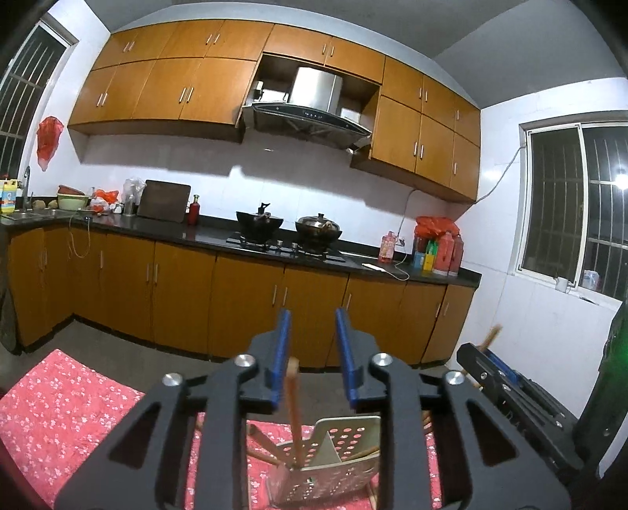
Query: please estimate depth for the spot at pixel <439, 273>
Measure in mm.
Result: About 1760 millimeters from the camera.
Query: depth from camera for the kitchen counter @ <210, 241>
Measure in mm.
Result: 1270 millimeters.
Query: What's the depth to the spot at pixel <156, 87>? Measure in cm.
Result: I'd say 110.8 centimeters.
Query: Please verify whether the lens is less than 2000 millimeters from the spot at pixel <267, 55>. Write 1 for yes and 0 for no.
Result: 1
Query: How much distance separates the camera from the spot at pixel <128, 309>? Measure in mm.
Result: About 1150 millimeters from the camera.
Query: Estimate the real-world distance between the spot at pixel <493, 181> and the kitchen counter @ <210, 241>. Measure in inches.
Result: Roughly 87.0 inches.
